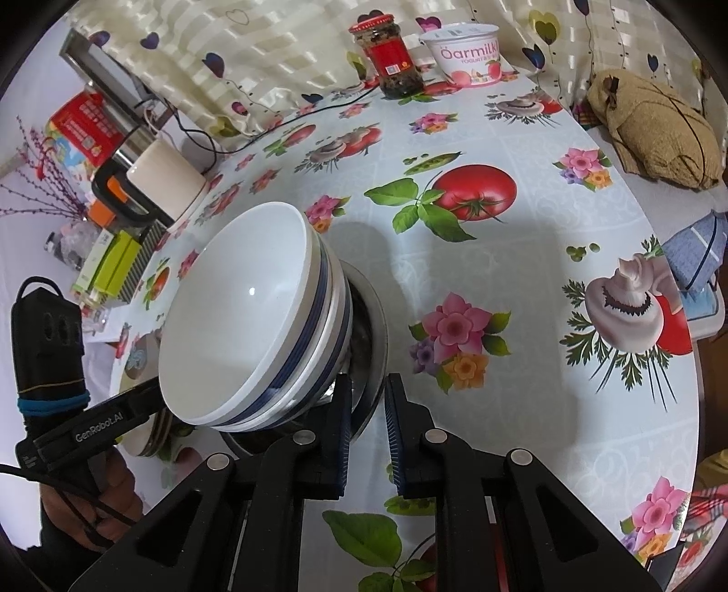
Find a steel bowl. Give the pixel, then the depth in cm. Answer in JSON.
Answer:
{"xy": [379, 319], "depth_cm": 13.1}

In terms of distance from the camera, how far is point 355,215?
9.12 inches

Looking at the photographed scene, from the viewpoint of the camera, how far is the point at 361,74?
39.2cm

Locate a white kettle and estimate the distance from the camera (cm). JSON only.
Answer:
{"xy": [164, 182], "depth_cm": 40.6}

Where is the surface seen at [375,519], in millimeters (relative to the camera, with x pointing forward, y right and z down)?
(122, 7, 114)

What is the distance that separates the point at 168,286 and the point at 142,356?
0.474 feet

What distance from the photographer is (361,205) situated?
234 mm

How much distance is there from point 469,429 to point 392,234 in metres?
0.144

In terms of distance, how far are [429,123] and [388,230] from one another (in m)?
0.166

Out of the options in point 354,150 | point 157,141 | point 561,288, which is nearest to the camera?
point 561,288

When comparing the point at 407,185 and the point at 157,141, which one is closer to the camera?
the point at 407,185

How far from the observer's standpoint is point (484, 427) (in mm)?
122

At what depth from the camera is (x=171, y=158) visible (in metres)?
0.401

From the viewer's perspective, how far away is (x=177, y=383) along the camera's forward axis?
11.5 centimetres

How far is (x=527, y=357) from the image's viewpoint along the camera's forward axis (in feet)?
0.417

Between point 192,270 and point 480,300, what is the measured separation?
17.3 centimetres

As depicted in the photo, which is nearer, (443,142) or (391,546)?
(391,546)

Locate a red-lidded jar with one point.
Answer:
(391, 59)

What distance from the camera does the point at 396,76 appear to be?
0.287 metres

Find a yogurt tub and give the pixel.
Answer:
(469, 57)

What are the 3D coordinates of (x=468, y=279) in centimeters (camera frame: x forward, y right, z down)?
(16.1, 6.4, -1.8)
